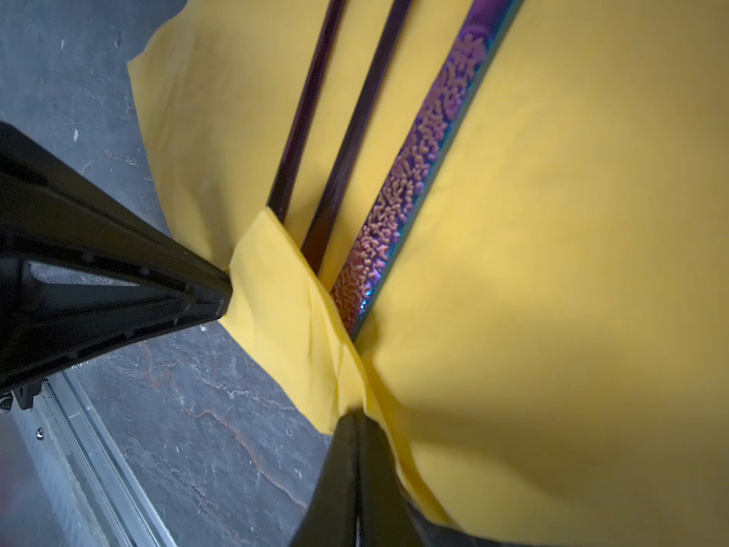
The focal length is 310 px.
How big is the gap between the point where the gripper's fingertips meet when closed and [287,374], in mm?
32

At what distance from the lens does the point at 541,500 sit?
0.247 ft

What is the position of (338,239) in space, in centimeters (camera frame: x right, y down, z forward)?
(-0.8, -1.0, 9.7)

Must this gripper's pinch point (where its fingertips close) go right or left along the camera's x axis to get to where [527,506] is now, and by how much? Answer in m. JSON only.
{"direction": "right", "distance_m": 0.042}

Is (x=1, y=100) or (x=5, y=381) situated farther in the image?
(x=1, y=100)

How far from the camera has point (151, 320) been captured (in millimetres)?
106

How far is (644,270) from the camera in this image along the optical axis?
62mm

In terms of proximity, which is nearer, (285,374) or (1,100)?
(285,374)

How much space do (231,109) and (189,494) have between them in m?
0.173

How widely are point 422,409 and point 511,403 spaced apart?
2.4 centimetres

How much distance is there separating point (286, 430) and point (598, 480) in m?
0.096

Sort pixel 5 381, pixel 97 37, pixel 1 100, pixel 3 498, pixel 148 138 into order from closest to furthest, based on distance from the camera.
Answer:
1. pixel 5 381
2. pixel 148 138
3. pixel 97 37
4. pixel 1 100
5. pixel 3 498

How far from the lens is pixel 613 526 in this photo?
6.9 centimetres

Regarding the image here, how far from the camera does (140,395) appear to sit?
0.572 ft

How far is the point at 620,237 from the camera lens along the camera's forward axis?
0.063 m

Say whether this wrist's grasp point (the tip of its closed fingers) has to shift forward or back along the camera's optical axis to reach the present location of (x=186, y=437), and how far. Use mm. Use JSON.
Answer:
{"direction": "forward", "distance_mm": 58}

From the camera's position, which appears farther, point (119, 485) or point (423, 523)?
point (119, 485)

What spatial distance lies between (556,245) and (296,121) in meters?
0.084

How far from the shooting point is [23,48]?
234 millimetres

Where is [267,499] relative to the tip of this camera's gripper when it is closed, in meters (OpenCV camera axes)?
(-0.037, 0.039, 0.031)

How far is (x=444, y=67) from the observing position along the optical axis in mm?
75

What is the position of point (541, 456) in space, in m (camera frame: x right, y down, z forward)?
(0.042, 0.040, 0.075)

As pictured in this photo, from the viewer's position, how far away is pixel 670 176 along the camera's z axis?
5.9cm

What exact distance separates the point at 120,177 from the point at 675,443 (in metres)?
0.241

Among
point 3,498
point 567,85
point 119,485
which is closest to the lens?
point 567,85

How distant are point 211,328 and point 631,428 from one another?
0.144 metres

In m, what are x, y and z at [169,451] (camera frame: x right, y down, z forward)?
(-0.104, 0.088, 0.163)
